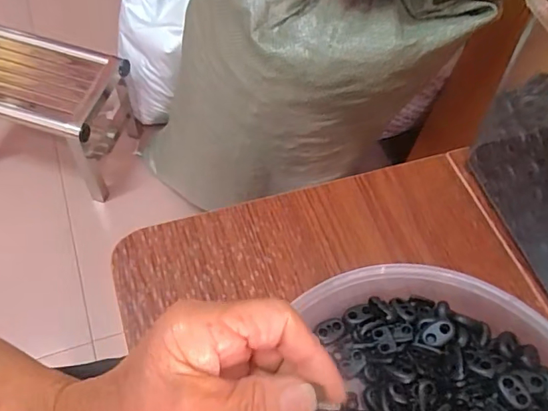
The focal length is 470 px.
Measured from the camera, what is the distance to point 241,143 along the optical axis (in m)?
0.65

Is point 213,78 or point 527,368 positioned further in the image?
point 213,78

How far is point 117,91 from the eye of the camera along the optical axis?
3.229ft

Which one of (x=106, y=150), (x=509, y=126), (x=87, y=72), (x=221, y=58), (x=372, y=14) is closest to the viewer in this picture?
(x=509, y=126)

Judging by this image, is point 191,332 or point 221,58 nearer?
point 191,332

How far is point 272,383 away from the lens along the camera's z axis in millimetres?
200

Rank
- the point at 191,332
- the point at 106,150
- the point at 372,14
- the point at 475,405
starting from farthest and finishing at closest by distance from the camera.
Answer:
the point at 106,150 > the point at 372,14 > the point at 475,405 > the point at 191,332

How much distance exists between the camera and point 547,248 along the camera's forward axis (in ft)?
1.10

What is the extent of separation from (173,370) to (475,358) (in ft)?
0.61

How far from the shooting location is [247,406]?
7.42 inches

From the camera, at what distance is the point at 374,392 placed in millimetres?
286

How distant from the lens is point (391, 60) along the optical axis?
0.52 m

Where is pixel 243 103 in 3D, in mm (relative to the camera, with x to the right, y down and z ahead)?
(-40, -129, 609)

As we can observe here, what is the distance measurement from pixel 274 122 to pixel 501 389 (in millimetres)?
409

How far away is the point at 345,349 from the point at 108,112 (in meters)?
0.89

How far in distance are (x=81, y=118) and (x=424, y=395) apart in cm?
70.0

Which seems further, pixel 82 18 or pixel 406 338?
pixel 82 18

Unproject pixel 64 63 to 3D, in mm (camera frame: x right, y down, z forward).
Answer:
(-377, -253, 855)

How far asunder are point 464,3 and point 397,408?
0.42m

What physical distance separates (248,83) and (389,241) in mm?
310

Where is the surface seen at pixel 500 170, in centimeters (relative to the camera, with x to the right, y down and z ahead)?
(17.1, -2.6, 36.4)

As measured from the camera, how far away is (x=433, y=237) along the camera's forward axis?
36.3 cm

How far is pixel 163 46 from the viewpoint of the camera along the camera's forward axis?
0.83 meters
